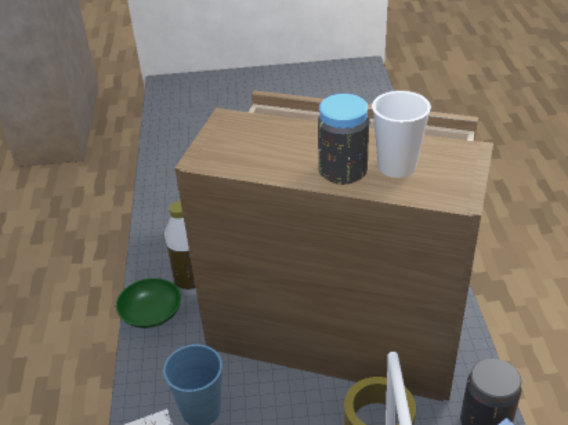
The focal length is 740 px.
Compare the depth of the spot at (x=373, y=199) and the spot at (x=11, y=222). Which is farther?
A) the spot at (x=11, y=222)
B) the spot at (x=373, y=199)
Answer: A
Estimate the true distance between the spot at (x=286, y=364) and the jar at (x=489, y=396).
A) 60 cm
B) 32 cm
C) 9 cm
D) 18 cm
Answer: B
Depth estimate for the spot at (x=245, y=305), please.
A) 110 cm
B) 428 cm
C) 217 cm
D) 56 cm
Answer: A
